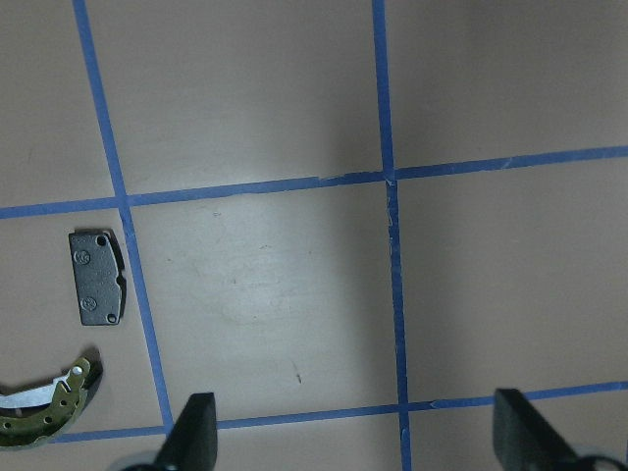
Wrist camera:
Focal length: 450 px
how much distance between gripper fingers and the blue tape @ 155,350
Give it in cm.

approximately 33.7 cm

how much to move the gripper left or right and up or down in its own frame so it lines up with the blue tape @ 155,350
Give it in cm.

left: 17.2 cm; down: 8.6 cm

